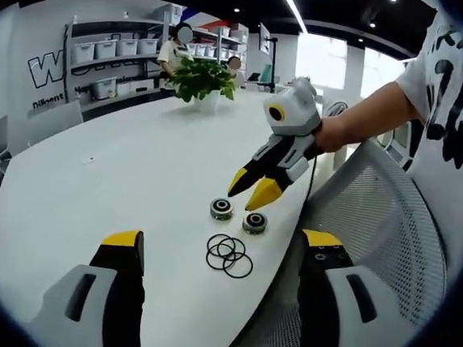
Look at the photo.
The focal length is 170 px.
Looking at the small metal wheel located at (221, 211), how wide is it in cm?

3.9 centimetres.

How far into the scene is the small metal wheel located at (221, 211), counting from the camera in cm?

29.4 centimetres.

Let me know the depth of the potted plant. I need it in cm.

80.3 centimetres.

